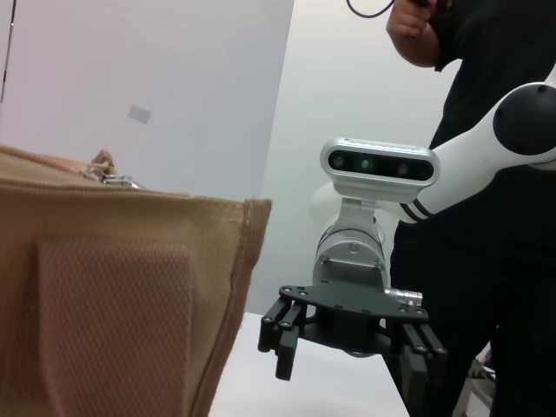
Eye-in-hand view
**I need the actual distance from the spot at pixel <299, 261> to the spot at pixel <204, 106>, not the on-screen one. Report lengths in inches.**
47.0 in.

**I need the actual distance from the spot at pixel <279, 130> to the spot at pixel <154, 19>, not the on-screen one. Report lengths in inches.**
41.0 in.

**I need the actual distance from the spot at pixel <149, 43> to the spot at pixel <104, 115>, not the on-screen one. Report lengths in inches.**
4.9 in.

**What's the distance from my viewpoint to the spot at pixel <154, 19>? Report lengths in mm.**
766 mm.

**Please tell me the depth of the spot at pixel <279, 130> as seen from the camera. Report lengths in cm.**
179.0 cm.

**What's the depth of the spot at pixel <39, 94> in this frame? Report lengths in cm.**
75.7 cm.

